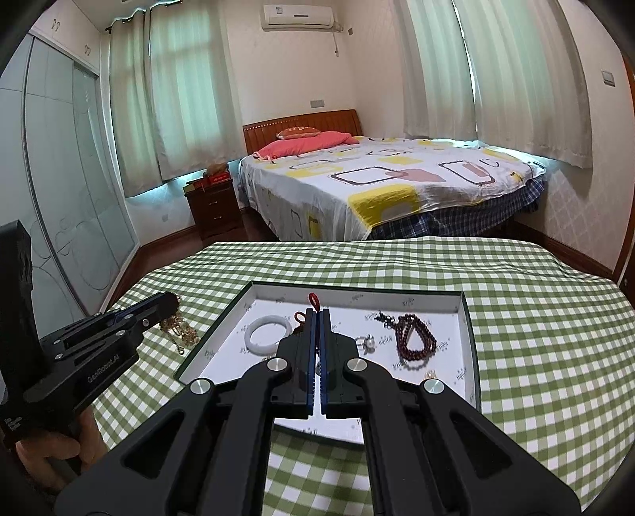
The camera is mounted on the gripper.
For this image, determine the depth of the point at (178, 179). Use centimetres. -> The camera is 211.1 cm from the point at (178, 179).
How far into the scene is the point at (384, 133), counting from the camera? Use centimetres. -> It's about 232.8 cm away.
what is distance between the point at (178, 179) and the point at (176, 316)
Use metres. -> Around 2.480 m, point to point.
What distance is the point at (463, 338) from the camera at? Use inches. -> The point at (463, 338) sits about 9.7 in away.
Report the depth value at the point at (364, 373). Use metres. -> The point at (364, 373) sits about 0.073 m away.
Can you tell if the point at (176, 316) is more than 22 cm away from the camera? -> no
